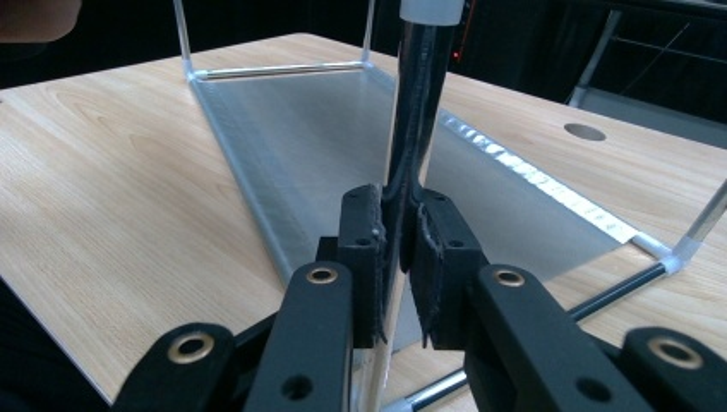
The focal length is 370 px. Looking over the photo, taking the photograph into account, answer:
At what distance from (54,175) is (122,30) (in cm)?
95.1

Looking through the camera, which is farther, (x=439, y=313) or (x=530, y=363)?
(x=439, y=313)

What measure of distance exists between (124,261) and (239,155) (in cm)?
14.4

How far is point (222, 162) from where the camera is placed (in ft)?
1.093

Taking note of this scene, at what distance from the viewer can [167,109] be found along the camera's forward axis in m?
0.411

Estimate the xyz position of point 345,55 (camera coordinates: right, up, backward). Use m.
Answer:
(-0.030, 0.258, -0.641)

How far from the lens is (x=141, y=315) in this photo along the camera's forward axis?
20.2cm

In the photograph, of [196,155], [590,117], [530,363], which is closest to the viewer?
[530,363]

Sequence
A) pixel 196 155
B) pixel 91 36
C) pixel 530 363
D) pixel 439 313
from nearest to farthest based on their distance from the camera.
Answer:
pixel 530 363 < pixel 439 313 < pixel 196 155 < pixel 91 36

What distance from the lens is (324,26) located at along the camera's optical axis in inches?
63.33

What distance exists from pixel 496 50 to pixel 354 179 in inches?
64.52

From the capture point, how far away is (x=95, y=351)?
7.24 inches

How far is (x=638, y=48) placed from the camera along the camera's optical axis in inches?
56.62

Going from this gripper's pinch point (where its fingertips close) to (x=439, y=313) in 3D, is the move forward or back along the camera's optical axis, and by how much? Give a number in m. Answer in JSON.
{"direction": "back", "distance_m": 0.033}

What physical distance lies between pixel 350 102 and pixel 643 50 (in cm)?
154.4

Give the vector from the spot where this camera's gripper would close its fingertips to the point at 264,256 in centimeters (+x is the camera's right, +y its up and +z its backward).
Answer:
(-7.3, -2.7, -13.4)

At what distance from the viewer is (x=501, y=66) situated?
165.9cm

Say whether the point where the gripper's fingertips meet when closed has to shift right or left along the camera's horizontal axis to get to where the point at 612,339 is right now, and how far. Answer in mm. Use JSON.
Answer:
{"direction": "right", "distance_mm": 138}

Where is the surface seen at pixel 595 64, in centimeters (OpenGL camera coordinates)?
(93.6, 56.8, -148.5)

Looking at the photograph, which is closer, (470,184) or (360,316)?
(360,316)

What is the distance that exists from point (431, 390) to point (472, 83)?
513 mm

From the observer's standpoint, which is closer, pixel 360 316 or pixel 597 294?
pixel 360 316

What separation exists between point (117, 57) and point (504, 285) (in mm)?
1274

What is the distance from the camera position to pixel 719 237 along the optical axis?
30.8cm

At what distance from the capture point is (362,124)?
0.423m

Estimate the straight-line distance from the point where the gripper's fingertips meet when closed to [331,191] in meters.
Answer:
0.204

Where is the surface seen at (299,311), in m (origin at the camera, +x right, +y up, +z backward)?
(-0.011, -0.018, -0.062)
